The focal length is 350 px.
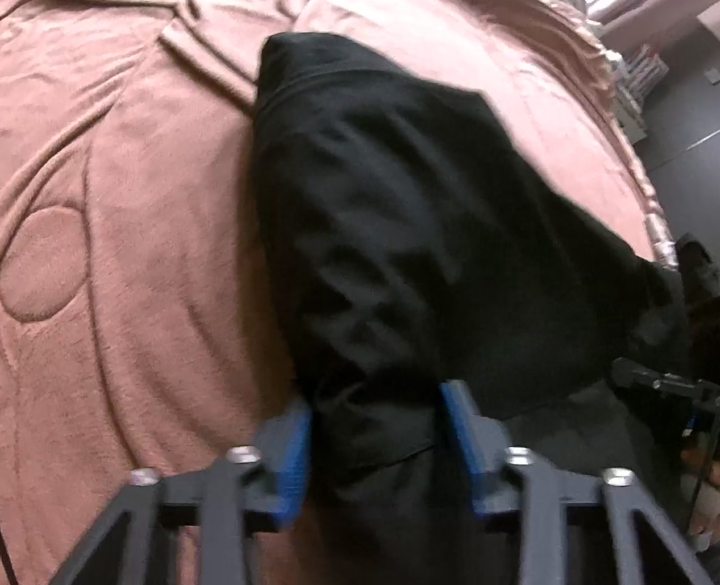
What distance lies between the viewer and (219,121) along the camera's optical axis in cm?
15.7

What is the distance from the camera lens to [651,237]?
41.0 centimetres

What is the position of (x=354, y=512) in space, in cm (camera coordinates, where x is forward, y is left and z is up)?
(10.4, 0.3, -7.6)

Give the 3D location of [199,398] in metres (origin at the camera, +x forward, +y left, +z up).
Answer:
(0.116, 0.060, -0.039)

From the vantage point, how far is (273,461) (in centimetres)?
7.7

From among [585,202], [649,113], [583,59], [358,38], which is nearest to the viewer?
[358,38]

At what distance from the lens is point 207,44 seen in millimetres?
170

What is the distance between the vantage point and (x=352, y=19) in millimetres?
247

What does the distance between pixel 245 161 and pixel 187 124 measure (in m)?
0.040

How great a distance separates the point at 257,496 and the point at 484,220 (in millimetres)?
143

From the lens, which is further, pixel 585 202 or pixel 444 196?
pixel 585 202

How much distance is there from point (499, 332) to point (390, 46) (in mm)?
260

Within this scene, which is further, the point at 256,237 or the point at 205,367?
the point at 256,237

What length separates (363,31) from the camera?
0.245 meters

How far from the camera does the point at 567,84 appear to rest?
46.5cm

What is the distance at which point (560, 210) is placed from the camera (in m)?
0.167

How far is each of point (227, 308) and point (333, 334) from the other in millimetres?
51

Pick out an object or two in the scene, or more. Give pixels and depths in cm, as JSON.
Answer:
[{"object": "bulky black padded garment", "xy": [421, 244], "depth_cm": 12.9}, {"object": "pink plush bedspread", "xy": [92, 244], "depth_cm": 11.2}]
